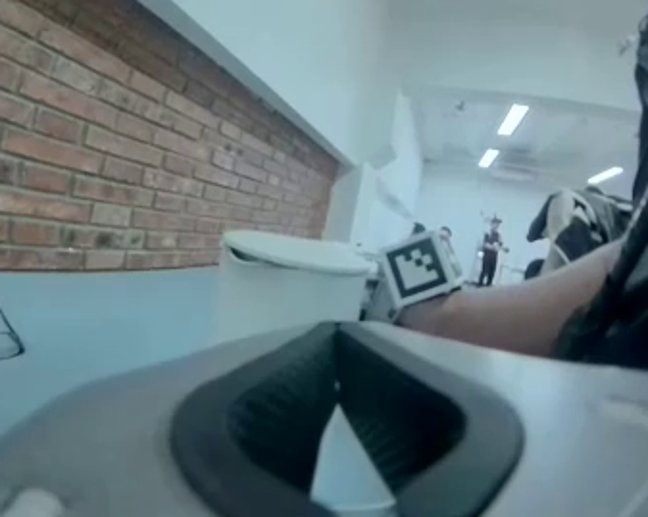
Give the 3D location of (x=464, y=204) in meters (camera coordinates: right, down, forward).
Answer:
(2.515, -0.876, 4.848)

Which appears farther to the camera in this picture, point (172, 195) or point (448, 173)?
point (448, 173)

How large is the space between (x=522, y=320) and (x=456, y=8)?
2494 mm

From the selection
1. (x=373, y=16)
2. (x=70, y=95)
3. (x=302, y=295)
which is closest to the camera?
(x=302, y=295)

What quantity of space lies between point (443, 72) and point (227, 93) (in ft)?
5.347

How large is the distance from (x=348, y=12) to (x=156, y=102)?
1256 millimetres

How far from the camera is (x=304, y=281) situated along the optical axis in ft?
0.735

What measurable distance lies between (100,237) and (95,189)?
0.122m

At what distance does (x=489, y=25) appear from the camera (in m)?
1.520

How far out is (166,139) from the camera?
70.6 cm

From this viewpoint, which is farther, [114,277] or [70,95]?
[114,277]

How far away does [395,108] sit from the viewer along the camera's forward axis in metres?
1.793

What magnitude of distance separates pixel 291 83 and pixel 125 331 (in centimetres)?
96.1

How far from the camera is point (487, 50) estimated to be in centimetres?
155.8

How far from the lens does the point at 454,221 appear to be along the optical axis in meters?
4.913

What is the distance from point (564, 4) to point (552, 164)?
3.940 m

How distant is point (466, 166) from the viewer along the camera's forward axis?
481.8 centimetres

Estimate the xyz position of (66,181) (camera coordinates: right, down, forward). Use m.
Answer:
(-0.569, -0.135, 0.500)

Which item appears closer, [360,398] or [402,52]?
[360,398]

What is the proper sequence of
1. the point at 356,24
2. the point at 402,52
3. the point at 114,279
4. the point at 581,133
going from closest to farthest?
the point at 114,279 < the point at 356,24 < the point at 402,52 < the point at 581,133

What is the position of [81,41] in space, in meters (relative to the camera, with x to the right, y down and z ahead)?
(-0.537, -0.430, 0.397)

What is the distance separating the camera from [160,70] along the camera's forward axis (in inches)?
23.75

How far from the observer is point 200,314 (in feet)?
2.179
